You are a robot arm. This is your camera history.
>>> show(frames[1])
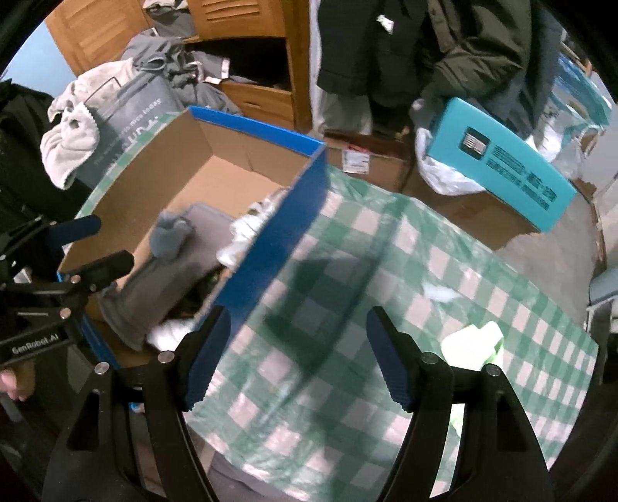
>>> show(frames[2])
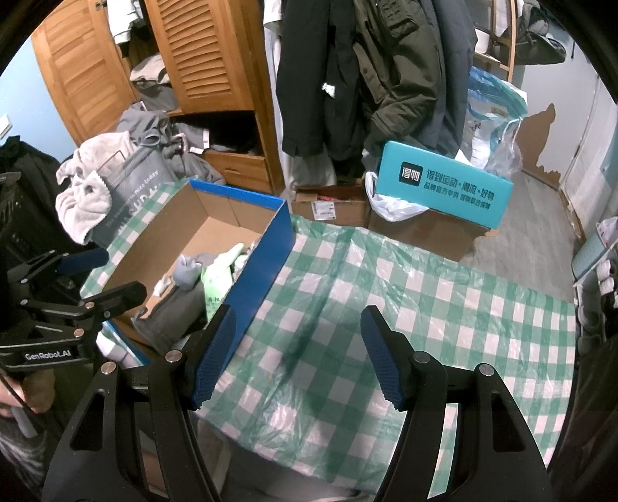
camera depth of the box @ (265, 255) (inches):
13.3
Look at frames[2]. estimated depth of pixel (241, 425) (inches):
10.2
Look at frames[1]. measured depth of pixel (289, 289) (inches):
10.9
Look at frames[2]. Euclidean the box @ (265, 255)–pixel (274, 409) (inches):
8.7
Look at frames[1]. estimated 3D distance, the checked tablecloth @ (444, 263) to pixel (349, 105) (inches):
22.7
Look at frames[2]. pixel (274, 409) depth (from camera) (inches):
10.5
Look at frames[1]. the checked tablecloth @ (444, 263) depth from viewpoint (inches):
10.2
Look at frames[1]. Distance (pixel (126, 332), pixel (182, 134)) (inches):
10.8
